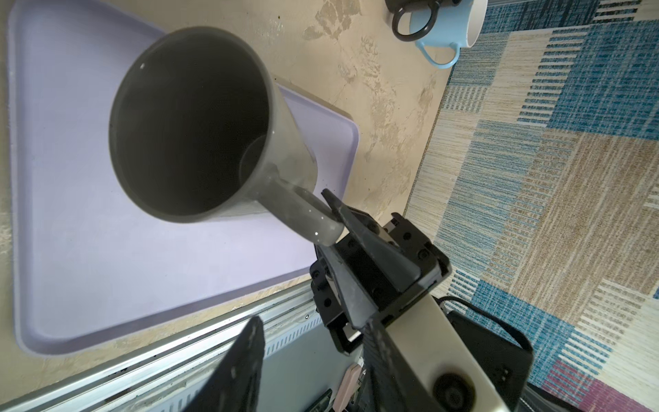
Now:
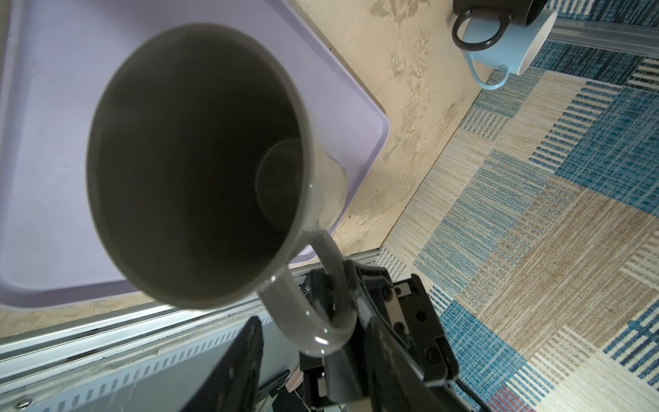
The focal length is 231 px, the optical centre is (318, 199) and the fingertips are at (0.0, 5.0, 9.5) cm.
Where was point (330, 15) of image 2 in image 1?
[266, 52]
